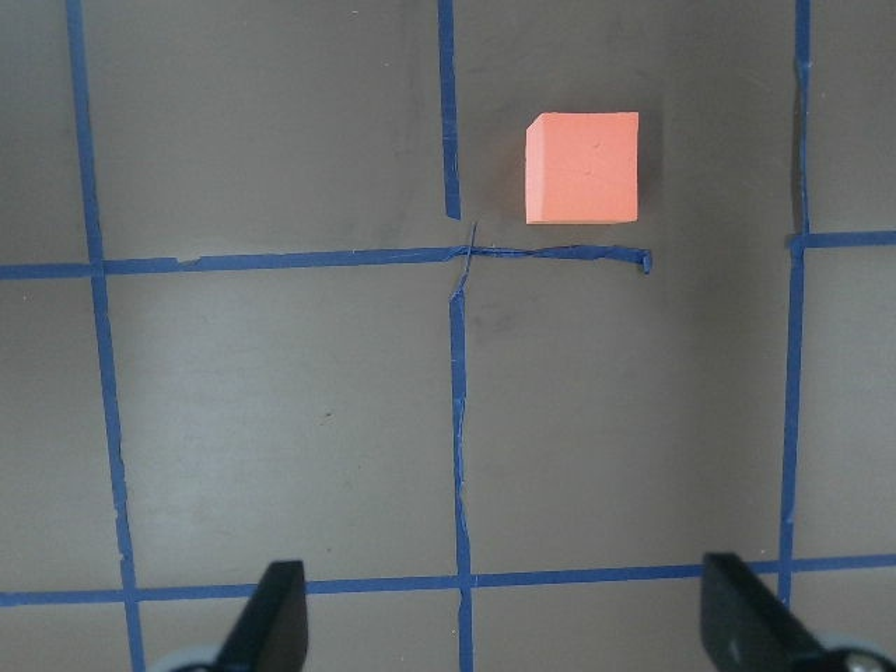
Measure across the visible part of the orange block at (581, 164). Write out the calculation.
True size ≈ 6.3 cm
Opposite edges: (581, 114), (581, 223)
Size in the image = 223 − 114 = 109 px
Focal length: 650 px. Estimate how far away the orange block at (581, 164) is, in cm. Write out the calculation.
Distance = focal length × true size ÷ size in the image = 650 × 6.3 ÷ 109 = 37.6 cm
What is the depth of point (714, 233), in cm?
45.0
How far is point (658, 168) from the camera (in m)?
0.443
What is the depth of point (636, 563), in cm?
48.4
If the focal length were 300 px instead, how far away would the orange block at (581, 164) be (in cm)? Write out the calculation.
Distance = focal length × true size ÷ size in the image = 300 × 6.3 ÷ 109 = 17.3 cm
